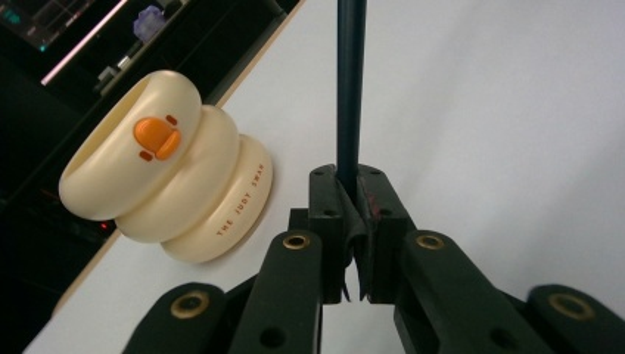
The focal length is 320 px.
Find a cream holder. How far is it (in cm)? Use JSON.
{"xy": [165, 173], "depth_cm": 16.9}
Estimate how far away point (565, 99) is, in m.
0.129
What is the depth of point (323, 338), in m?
0.135
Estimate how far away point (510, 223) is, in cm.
11.5
